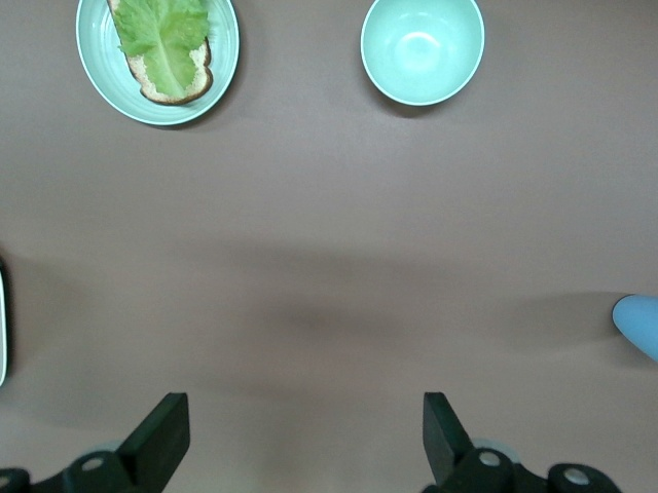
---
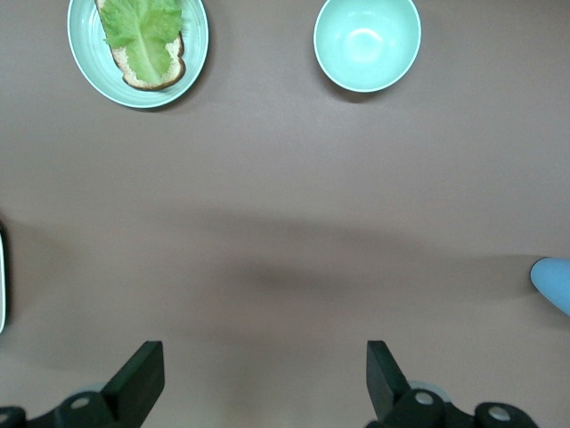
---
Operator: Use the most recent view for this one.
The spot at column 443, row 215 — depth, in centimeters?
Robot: ~52.7 centimetres
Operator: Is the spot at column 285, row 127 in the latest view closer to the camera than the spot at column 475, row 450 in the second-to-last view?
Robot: no
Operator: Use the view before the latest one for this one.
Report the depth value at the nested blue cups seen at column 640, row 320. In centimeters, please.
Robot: ~48.1 centimetres
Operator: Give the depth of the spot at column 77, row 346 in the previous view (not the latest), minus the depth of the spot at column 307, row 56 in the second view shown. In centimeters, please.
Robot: 9.3 centimetres
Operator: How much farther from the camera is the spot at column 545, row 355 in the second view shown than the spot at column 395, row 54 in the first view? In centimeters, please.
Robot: 8.4 centimetres
